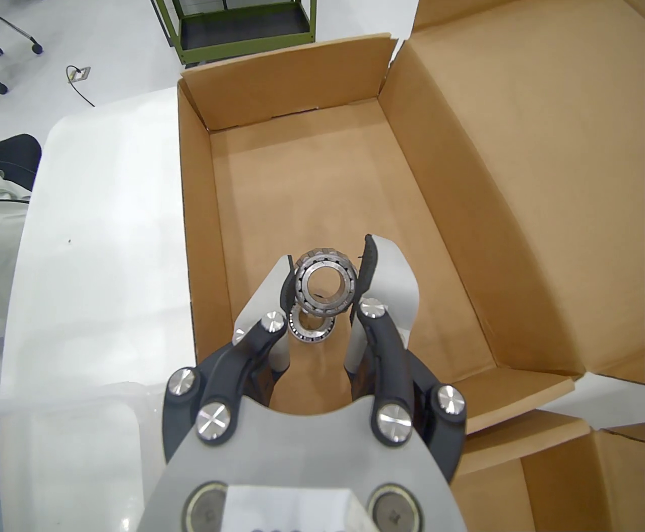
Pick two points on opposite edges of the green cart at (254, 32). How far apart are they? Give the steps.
Actual size ≈ 64.1 cm
Edge pixels: (168, 32), (315, 32)
Size in pixels = 315 − 168 = 147 px
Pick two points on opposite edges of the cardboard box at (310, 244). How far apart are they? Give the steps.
Actual size ≈ 22.0 cm
Edge pixels: (187, 257), (516, 223)
Size in pixels = √((516 − 187)² + (257 − 223)²) = 331 px
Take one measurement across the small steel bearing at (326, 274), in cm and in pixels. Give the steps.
Actual size ≈ 3.5 cm
Edge pixels: (326, 248), (326, 316)
Size in pixels = 316 − 248 = 68 px
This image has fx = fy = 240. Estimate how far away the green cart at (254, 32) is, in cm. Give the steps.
Depth = focal length × actual size / size in pixels = 240 × 64.1 / 147 = 104.7 cm
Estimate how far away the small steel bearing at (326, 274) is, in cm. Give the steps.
Depth = focal length × actual size / size in pixels = 240 × 3.5 / 68 = 12.4 cm
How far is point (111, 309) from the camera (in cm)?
21.0
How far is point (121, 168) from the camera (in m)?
0.262
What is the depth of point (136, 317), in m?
0.207
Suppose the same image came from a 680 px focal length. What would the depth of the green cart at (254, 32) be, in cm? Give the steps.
Depth = focal length × actual size / size in pixels = 680 × 64.1 / 147 = 296.5 cm
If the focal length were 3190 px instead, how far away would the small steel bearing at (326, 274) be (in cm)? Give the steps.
Depth = focal length × actual size / size in pixels = 3190 × 3.5 / 68 = 164.2 cm
